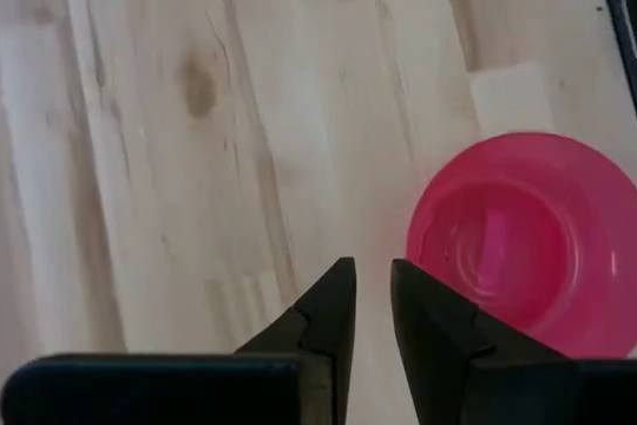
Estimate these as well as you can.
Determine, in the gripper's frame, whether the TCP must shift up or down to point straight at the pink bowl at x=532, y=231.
down
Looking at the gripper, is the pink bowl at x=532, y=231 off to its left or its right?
right
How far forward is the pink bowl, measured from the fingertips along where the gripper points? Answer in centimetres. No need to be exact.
11 centimetres
